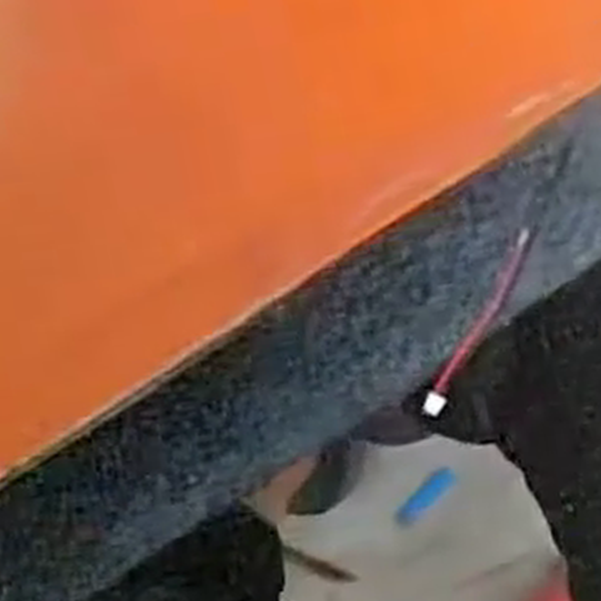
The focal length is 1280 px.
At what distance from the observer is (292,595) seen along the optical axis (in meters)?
1.022

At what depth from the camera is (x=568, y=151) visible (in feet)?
1.140

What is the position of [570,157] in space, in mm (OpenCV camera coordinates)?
(73, -38, 347)

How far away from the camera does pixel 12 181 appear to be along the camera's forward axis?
0.250 metres

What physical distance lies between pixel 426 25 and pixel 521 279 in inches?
4.46

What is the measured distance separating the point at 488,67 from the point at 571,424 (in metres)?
0.275

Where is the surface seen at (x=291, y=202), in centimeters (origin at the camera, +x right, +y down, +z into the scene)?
(-0.2, -1.8, 24.6)

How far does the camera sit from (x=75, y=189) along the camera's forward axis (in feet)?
0.821

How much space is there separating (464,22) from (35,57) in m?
0.082

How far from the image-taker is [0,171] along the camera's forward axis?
0.820 feet

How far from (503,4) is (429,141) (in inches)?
1.12

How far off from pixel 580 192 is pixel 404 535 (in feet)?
2.588

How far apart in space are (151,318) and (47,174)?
3.4 cm

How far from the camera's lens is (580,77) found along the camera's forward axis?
0.782 ft

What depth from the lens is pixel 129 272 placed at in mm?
247

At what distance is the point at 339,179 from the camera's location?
0.806ft

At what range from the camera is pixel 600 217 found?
0.345m

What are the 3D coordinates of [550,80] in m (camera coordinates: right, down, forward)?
(0.046, -0.040, 0.240)
